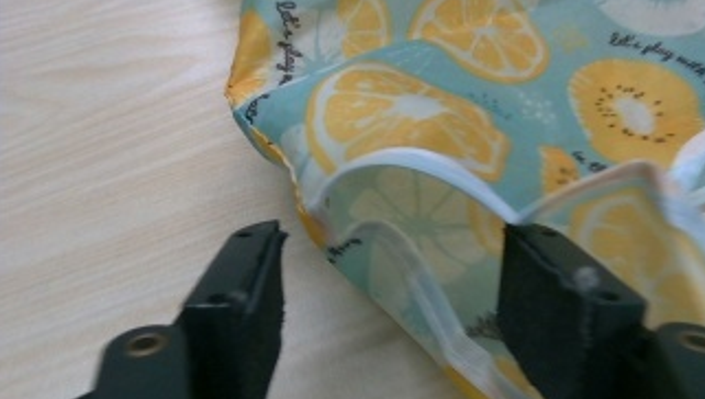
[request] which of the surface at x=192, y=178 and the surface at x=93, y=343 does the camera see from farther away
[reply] the surface at x=192, y=178
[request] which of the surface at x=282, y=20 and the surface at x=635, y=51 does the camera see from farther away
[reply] the surface at x=635, y=51
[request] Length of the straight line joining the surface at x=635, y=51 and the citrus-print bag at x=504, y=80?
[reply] 5.5 centimetres
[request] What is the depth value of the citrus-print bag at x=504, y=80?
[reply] 17.1 centimetres
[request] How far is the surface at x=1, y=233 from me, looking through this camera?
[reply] 16.6 centimetres
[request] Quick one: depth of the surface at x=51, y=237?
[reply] 16.3 centimetres
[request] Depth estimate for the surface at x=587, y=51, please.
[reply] 18.0 centimetres
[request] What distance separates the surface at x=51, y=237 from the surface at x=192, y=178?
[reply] 5.1 centimetres
